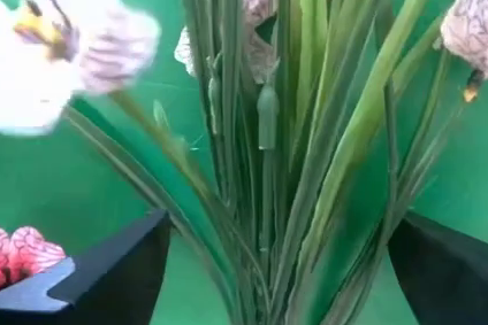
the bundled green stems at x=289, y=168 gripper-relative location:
0 cm to the left, 2 cm up, 0 cm back
